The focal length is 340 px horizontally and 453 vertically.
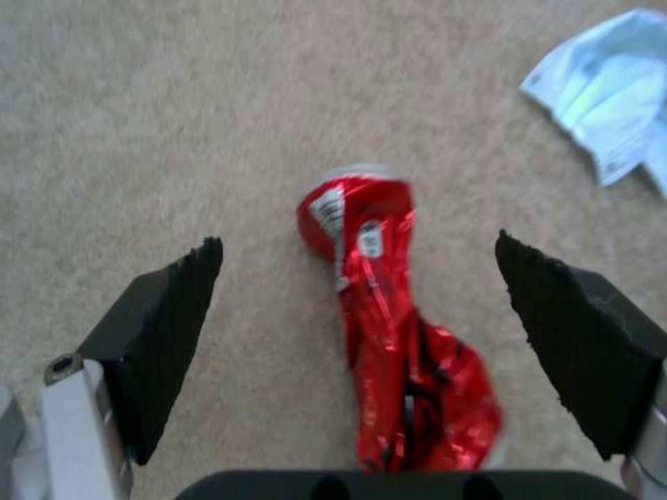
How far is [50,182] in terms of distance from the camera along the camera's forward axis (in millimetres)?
167

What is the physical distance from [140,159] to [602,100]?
30.8cm

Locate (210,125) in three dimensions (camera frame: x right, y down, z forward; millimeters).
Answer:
(-72, -54, 196)

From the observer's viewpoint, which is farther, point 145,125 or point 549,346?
point 145,125

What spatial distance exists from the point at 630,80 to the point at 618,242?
9.6 centimetres

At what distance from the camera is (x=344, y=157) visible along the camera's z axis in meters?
0.206

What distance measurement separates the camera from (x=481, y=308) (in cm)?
18.8

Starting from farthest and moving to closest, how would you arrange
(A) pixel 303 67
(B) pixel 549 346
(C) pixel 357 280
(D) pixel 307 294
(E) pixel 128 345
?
1. (A) pixel 303 67
2. (D) pixel 307 294
3. (C) pixel 357 280
4. (B) pixel 549 346
5. (E) pixel 128 345

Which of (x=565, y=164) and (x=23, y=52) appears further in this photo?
(x=565, y=164)

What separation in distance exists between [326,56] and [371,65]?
0.032 m

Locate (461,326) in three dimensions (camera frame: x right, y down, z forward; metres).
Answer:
(0.068, 0.031, 0.182)

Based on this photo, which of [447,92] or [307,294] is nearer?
[307,294]

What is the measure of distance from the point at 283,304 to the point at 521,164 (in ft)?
0.583

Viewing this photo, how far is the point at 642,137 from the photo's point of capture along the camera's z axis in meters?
0.240

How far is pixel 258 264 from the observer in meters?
0.173

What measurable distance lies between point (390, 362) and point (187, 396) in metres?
0.089

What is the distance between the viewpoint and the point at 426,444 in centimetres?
12.5

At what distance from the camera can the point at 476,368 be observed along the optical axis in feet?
0.402

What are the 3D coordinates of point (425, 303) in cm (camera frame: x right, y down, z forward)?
(4.9, 2.2, 18.3)

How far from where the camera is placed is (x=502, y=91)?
0.255 metres

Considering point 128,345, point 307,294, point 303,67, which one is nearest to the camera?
point 128,345

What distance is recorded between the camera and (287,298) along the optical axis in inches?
6.70

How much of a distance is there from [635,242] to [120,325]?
29.2 centimetres
